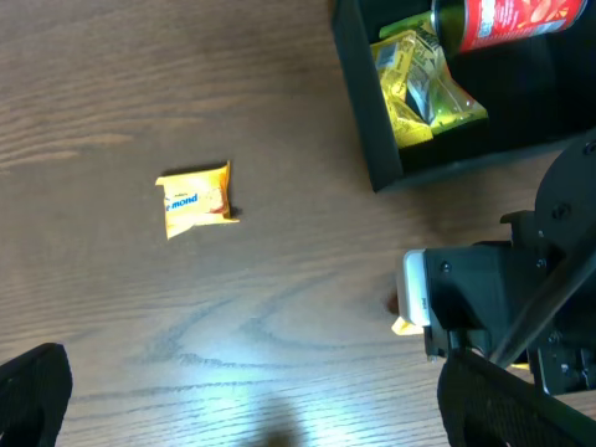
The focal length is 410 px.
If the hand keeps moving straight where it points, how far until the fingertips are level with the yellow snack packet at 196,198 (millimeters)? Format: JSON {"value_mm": 281}
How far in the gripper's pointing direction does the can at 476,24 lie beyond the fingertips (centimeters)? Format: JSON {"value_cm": 30.4}
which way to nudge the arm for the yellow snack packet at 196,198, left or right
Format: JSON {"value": "left"}
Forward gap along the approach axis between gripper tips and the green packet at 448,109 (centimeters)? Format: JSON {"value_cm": 29.8}
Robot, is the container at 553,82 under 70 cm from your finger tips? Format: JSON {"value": true}
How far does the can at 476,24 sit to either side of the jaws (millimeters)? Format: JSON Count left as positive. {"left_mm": -188}
